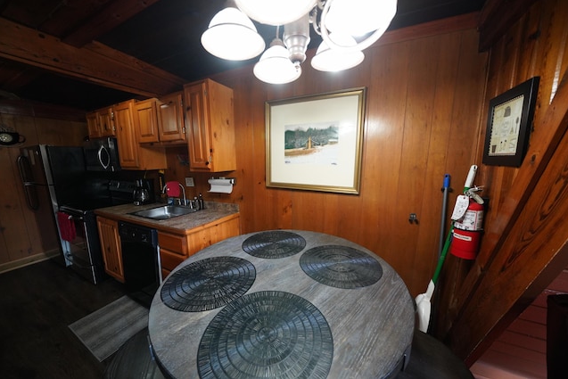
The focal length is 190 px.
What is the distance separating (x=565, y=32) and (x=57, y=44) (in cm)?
279

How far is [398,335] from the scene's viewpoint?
61 cm

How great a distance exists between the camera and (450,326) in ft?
3.89

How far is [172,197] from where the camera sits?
2392 millimetres

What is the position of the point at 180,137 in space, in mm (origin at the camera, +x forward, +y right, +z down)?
(1973, -1063, -530)

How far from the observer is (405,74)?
1337 millimetres

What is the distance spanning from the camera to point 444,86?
4.11ft

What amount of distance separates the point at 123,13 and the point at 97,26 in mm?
291

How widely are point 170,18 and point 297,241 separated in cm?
167

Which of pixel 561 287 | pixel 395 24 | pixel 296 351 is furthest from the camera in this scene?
pixel 395 24

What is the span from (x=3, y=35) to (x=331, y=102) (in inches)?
85.2

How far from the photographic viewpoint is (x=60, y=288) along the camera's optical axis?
7.25ft

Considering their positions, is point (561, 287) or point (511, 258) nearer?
point (511, 258)

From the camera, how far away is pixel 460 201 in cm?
110

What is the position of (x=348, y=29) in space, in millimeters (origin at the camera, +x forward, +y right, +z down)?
(569, 190, -473)

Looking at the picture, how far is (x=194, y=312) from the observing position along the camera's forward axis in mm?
701

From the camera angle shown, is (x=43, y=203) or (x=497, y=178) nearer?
(x=497, y=178)

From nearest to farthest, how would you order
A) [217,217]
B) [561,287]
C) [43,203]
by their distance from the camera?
[561,287], [217,217], [43,203]

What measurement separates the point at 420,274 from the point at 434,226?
386mm

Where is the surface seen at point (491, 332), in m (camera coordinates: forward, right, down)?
(0.90, 0.97, 0.67)

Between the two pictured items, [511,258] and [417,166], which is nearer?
[511,258]

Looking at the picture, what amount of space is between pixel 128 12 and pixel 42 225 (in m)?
3.51

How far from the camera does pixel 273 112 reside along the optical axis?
179 cm
